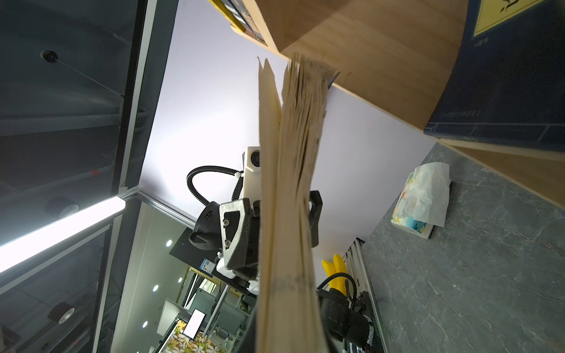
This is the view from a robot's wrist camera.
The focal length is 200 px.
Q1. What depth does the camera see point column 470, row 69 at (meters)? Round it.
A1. 0.18

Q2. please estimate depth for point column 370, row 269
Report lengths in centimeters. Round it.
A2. 61

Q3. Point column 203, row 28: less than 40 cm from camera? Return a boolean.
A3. False

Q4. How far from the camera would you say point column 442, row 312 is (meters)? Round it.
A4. 0.35

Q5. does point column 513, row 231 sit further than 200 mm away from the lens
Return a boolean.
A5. True

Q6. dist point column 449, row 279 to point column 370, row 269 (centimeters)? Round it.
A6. 27

